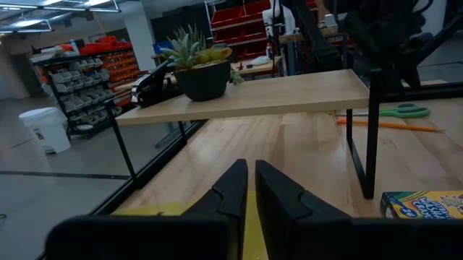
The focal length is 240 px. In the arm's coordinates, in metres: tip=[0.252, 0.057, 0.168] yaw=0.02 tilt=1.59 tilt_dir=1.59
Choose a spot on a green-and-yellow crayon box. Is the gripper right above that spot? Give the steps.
Green-and-yellow crayon box: at (438, 205)
Spot straight below the gripper: below the image
Gap right in the image ≈ 0.209 m
Gap up in the image ≈ 0.132 m
Image right, in the arm's axes = (cos(yaw), sin(yaw)) = (cos(0.02), sin(0.02)) = (1.000, 0.020)
Image up, in the arm's axes = (-sin(yaw), cos(yaw)) = (-0.020, 1.000)
Move = gap right × image right + gap up × image up = 0.209 × (1.000, 0.020) + 0.132 × (-0.020, 1.000) = (0.206, 0.136) m
Target = tip + move = (0.252, 0.057) + (0.206, 0.136) = (0.458, 0.193) m
Distance to move = √(0.206² + 0.136²) = 0.247 m
Lined up (within 0.02 m)? 0.247 ≥ 0.02, so no
